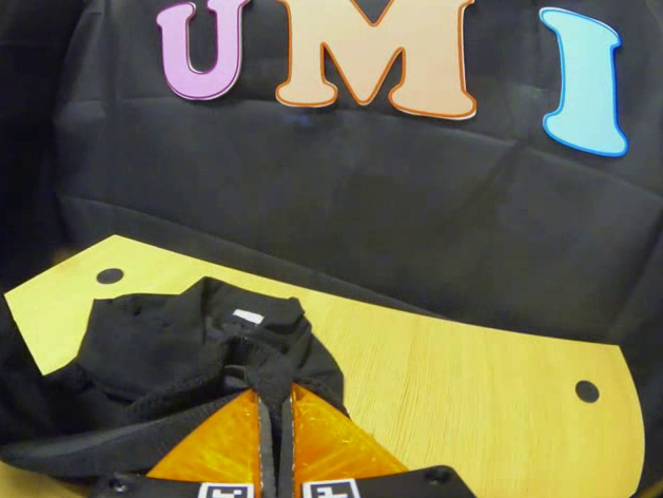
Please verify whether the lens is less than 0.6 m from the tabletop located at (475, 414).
yes
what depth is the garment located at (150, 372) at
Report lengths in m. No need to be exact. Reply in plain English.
Depth: 0.34 m.
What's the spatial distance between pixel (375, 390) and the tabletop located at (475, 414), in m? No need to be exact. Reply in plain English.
Approximately 0.13 m.
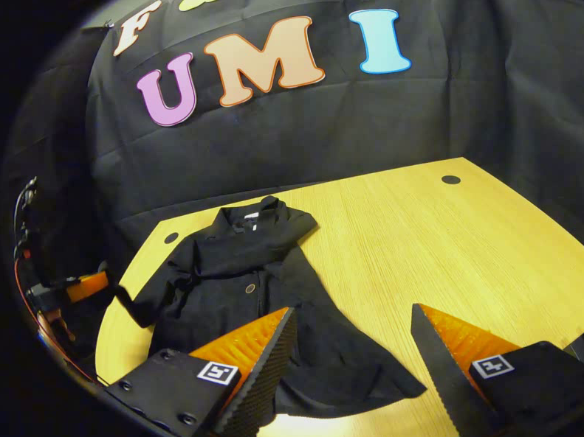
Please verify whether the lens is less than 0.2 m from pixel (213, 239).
no
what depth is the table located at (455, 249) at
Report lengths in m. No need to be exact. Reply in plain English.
Depth: 0.36 m.
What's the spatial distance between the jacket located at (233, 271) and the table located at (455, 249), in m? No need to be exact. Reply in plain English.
Approximately 0.42 m.
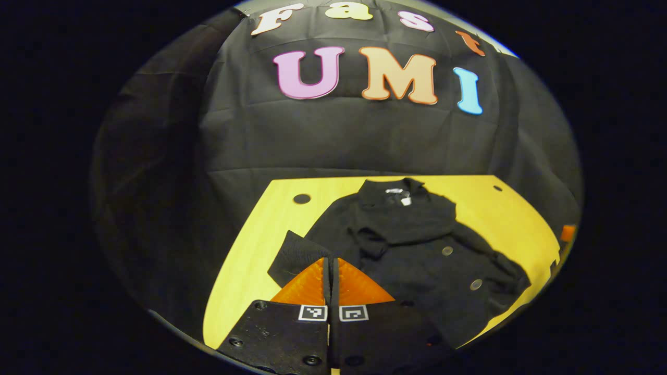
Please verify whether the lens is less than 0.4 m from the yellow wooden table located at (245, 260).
yes
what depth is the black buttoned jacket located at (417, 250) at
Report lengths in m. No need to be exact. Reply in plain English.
Depth: 0.26 m.
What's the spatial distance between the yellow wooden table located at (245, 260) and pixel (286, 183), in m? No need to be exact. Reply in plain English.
Approximately 0.33 m.
